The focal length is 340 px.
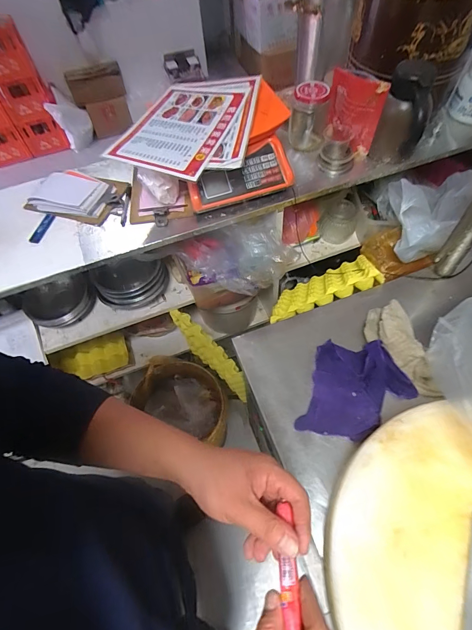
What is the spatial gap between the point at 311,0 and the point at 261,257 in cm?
105.9

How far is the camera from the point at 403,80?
72.0 cm

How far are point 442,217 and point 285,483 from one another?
816 mm

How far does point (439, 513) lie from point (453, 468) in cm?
6.7

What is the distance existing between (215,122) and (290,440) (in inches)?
25.92

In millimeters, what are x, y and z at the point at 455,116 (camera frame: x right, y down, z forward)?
(574, -519, 882)

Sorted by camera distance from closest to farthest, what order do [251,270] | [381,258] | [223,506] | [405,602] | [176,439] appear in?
1. [223,506]
2. [176,439]
3. [405,602]
4. [251,270]
5. [381,258]

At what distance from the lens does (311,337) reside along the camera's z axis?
708 millimetres

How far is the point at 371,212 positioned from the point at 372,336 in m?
0.564

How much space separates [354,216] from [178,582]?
3.172 feet

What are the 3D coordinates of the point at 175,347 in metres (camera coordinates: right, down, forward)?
(-0.212, 0.114, 1.210)

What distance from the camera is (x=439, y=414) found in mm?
527

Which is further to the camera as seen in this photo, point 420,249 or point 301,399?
point 420,249

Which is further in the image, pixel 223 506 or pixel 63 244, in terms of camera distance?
pixel 63 244

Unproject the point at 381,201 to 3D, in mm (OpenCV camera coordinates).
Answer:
(430, -335, 1007)

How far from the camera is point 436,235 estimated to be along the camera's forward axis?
828mm

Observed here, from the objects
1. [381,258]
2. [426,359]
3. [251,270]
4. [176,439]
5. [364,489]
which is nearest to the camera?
[176,439]

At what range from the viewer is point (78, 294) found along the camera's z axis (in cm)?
94.5

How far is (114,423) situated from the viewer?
38.6cm

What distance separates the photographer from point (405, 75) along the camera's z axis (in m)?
0.718

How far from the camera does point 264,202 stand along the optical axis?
783 mm

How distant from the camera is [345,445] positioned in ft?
1.953
